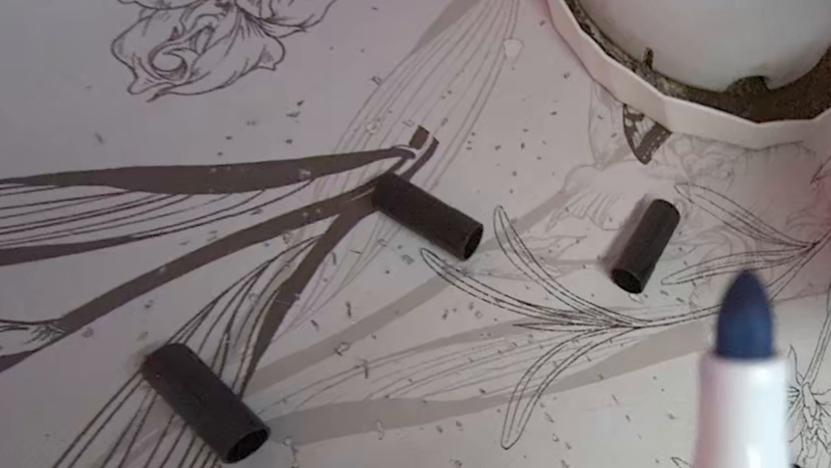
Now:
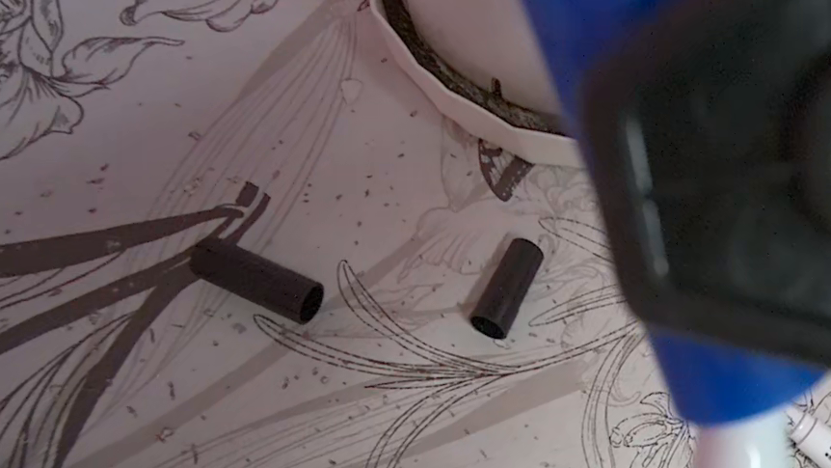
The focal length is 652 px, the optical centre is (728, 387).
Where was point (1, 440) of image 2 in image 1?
[208, 337]
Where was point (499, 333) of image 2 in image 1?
[636, 287]
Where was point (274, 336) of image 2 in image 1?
[437, 270]
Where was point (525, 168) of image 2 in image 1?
[665, 134]
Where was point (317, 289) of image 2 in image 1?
[478, 230]
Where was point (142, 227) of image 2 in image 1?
[329, 159]
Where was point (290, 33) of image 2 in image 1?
out of view
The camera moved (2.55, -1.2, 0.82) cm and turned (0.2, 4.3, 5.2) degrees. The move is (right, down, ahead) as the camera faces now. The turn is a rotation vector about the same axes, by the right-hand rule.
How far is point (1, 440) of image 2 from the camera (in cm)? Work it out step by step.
Same point in image 1: (208, 337)
Lens distortion: small
Corrected for the turn = (208, 337) rotated by (-0.2, -4.3, -5.2) degrees = (120, 389)
Parallax in x = 120 - 1 = 119 px
Pixels from centre = 120 - 728 = -608 px
Depth = (focal length · move right - pixels from centre · move ahead) / parallax = (652 · 2.55 - (-608) · 0.82) / 119 = (1662.6 - (-498.56)) / 119 = 2161.16 / 119 = 18.2 cm
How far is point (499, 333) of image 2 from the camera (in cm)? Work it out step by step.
Same point in image 1: (636, 287)
Lens distortion: small
Corrected for the turn = (636, 287) rotated by (-0.2, -4.3, -5.2) degrees = (577, 299)
Parallax in x = 577 - 499 = 78 px
Pixels from centre = 577 - 728 = -151 px
Depth = (focal length · move right - pixels from centre · move ahead) / parallax = (652 · 2.55 - (-151) · 0.82) / 78 = (1662.6 - (-123.82)) / 78 = 1786.42 / 78 = 22.9 cm
